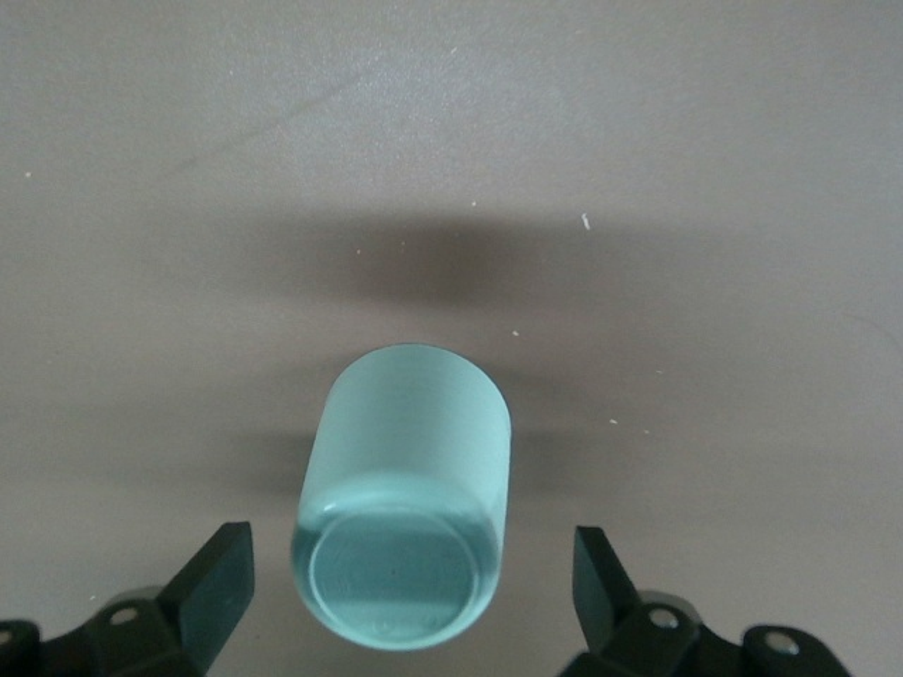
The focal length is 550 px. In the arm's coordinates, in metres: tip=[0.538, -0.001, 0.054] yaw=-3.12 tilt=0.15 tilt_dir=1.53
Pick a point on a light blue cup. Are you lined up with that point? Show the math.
Light blue cup: pixel (400, 532)
Where the gripper would land: (419, 539)
Gap right in the picture ≈ -0.003 m
Gap up in the picture ≈ 0.020 m
Picture right, in the arm's axes = (cos(yaw), sin(yaw)) = (cos(-3.12), sin(-3.12)) = (-1.000, -0.022)
Picture up, in the arm's axes = (-sin(yaw), cos(yaw)) = (0.022, -1.000)
Move = gap right × picture right + gap up × picture up = -0.003 × (-1.000, -0.022) + 0.020 × (0.022, -1.000) = (0.003, -0.020) m
New position = tip + move = (0.538, -0.001) + (0.003, -0.020) = (0.541, -0.021) m
Length of the move = √(0.003² + (-0.020)²) = 0.02022 m
Lined up (within 0.02 m)? 0.02022 ≥ 0.02, so no
